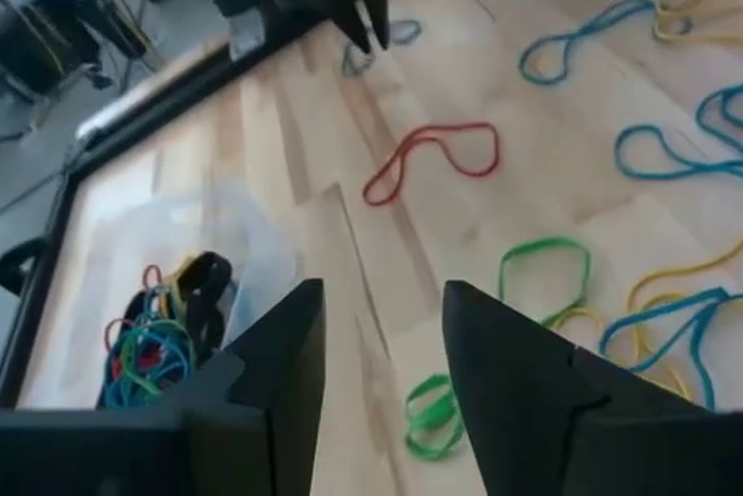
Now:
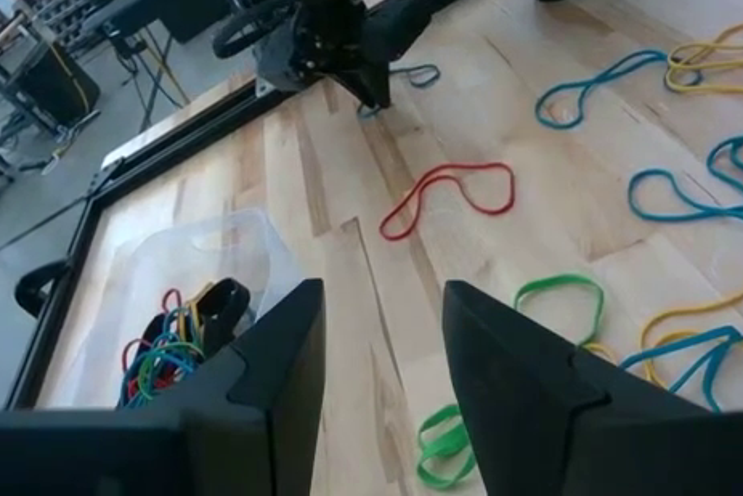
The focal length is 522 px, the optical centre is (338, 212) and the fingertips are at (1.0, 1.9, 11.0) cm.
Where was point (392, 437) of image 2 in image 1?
[380, 408]
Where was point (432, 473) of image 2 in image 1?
[420, 444]
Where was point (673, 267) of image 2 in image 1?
[660, 226]
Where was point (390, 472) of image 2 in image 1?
[379, 444]
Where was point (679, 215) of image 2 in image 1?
[667, 172]
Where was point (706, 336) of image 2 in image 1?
[694, 299]
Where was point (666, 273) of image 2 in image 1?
[654, 233]
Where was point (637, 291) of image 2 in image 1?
[624, 252]
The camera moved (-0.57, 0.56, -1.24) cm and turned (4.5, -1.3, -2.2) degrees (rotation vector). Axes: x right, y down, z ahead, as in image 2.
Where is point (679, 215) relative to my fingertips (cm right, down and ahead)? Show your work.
In image 1: (667, 172)
Lens distortion: small, but there's too little parallax to triangulate reliably
Estimated depth ≈ 29.9 cm
Right of the camera ≈ 19.8 cm
Down from the camera ≈ 0.2 cm
Offset = (right, down, depth) − fingertips = (19.8, 0.2, 29.9) − (1.0, 1.9, 11.0) = (18.8, -1.7, 18.9) cm
Between the fingers? no
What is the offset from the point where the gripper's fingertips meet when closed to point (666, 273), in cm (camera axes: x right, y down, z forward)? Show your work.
In image 1: (654, 233)
Lens distortion: small, but there's too little parallax to triangulate reliably
Estimated depth ≈ 28.1 cm
Right of the camera ≈ 17.9 cm
Down from the camera ≈ 3.3 cm
Offset = (right, down, depth) − fingertips = (17.9, 3.3, 28.1) − (1.0, 1.9, 11.0) = (16.9, 1.4, 17.1) cm
Between the fingers? no
